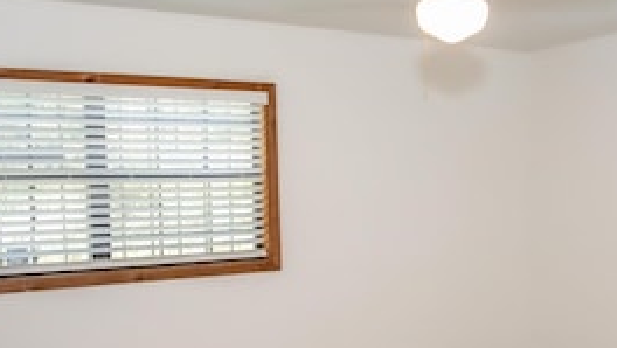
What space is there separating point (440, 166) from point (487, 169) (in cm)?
37

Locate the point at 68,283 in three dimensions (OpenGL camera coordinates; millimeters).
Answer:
(-1079, -515, -3537)

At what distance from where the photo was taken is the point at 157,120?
3.75m

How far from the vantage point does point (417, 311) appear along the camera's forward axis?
4.34 meters

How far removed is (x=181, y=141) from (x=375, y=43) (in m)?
1.26

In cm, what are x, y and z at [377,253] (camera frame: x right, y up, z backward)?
(41, -47, -424)

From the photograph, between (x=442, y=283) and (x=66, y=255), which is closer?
(x=66, y=255)

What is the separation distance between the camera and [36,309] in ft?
11.5

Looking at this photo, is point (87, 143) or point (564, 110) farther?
point (564, 110)

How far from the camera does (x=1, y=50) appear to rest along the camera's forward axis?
349cm

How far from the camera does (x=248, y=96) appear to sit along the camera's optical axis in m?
3.94

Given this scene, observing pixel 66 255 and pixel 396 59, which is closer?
pixel 66 255

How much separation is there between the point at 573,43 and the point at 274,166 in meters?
2.01

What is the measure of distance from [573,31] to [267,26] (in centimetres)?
171

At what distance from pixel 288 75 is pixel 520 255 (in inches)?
77.0

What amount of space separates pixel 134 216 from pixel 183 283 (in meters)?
0.41

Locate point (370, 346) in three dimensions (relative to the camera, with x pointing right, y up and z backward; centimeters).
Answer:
(37, -101, -419)

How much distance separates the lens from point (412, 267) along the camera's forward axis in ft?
14.2

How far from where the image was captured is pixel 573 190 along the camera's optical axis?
438 centimetres

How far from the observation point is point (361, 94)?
4.22 meters

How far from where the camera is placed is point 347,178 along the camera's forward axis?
417cm
